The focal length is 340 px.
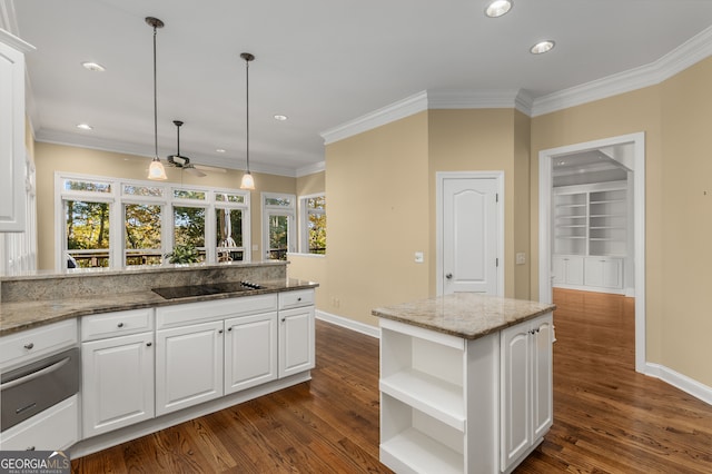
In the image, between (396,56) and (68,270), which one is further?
(396,56)

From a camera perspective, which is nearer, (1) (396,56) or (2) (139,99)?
(1) (396,56)

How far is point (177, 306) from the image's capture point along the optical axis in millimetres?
2426

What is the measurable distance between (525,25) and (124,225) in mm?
6523

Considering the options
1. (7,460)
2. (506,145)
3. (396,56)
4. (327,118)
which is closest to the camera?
(7,460)

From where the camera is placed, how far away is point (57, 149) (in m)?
5.39

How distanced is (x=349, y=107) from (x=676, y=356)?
13.8ft

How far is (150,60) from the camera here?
3197 mm

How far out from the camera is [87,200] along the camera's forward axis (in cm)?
566

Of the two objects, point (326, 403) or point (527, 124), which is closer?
point (326, 403)

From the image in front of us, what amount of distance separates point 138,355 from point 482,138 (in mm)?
3822

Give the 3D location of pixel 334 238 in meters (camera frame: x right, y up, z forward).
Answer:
(-0.33, -0.03, 5.27)

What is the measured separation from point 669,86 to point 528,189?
4.86ft

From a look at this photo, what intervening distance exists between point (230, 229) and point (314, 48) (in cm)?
514

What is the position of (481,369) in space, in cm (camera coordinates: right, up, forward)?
(62, -66, 171)

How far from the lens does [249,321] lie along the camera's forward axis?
2.79 m

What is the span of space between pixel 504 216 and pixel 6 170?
405cm

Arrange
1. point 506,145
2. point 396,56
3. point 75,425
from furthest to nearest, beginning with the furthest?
1. point 506,145
2. point 396,56
3. point 75,425

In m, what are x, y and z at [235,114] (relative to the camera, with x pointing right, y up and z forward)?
(-1.62, 1.65, 4.59)

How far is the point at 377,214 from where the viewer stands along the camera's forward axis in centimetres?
456

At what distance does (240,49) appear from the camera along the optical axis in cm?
301

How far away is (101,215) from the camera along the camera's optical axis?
5887mm

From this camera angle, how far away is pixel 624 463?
79.4 inches
